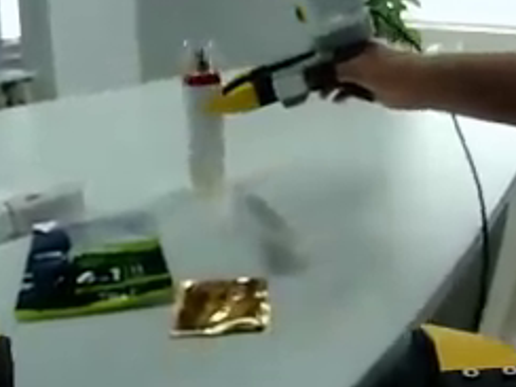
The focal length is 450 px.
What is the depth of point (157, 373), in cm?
22.9
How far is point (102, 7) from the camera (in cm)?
298.8
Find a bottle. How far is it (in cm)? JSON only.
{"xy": [199, 70], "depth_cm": 48.0}
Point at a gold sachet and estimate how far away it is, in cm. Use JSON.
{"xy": [210, 307], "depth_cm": 28.5}
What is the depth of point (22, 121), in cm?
100.0
